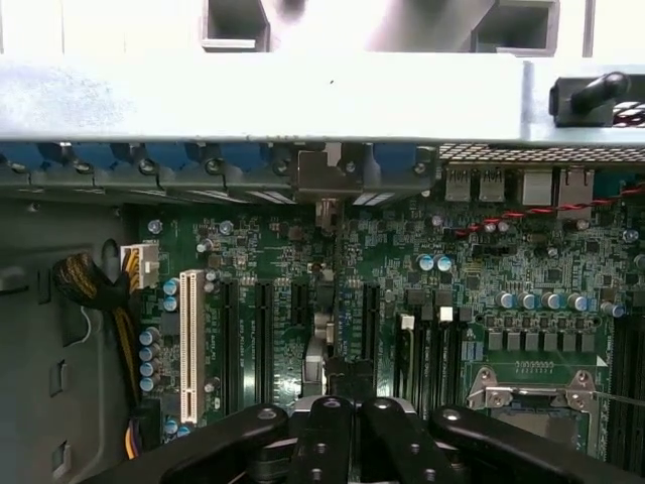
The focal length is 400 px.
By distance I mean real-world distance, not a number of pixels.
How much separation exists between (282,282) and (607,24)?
0.25m

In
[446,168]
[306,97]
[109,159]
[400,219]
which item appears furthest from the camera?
[400,219]

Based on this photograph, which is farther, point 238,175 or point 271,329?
point 271,329

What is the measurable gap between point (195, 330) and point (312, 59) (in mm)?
181

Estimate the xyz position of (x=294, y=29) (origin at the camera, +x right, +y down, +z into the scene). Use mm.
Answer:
(-16, -131, 237)

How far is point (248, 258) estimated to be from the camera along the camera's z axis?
231mm

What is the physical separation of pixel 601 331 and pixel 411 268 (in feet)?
0.38

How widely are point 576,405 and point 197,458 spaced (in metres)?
0.23

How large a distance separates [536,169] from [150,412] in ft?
0.81

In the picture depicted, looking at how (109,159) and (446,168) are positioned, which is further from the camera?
(446,168)

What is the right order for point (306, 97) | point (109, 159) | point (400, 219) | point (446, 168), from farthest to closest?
1. point (400, 219)
2. point (446, 168)
3. point (109, 159)
4. point (306, 97)

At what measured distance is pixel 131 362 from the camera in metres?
0.23

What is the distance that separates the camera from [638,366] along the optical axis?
225 millimetres

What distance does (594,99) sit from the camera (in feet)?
0.23

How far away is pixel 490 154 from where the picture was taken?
168 millimetres

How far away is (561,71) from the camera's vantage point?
2.99 inches

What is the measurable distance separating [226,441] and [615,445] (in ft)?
0.81

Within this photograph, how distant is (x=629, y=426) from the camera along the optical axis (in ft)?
0.75

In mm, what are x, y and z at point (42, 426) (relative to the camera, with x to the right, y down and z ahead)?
(-120, 77, 169)

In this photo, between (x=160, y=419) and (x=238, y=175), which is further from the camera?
(x=160, y=419)

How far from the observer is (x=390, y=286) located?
0.23 metres

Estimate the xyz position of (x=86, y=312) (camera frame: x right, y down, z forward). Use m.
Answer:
(-0.113, 0.031, 0.188)

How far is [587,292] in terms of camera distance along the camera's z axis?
225 millimetres
